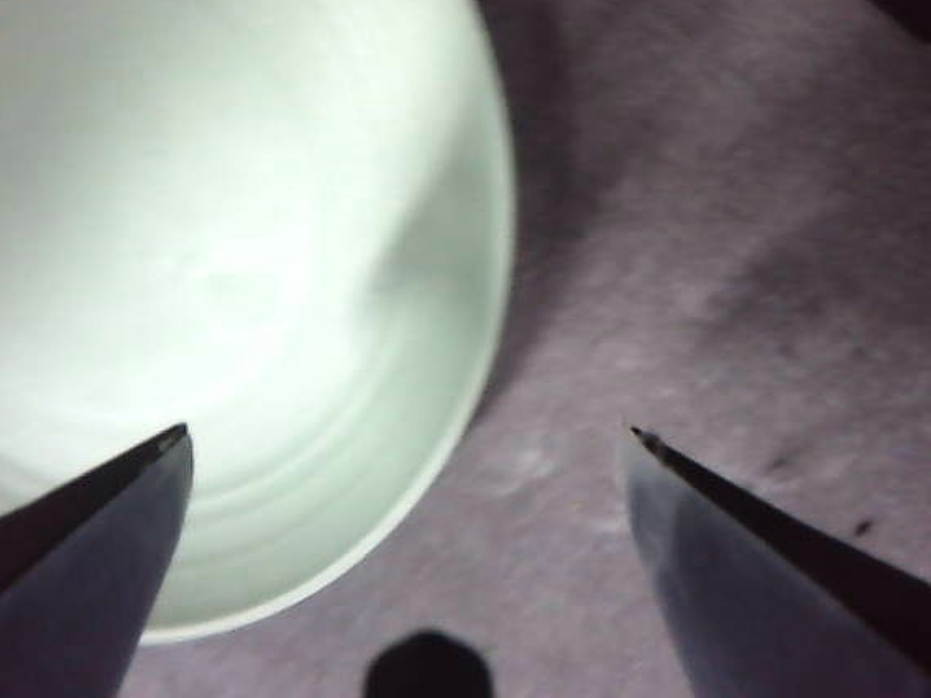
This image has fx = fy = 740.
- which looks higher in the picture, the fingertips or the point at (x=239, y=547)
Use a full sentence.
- The fingertips are higher in the picture.
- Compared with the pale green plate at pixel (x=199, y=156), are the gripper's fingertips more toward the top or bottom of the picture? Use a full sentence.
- The gripper's fingertips are closer to the bottom edge than the pale green plate at pixel (x=199, y=156).
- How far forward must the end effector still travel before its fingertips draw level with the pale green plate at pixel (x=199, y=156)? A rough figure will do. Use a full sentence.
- To be level with the pale green plate at pixel (x=199, y=156), the gripper must still advance 2 in.
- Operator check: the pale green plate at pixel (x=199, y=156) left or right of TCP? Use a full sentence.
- For alignment with the pale green plate at pixel (x=199, y=156), the direction of travel is left.
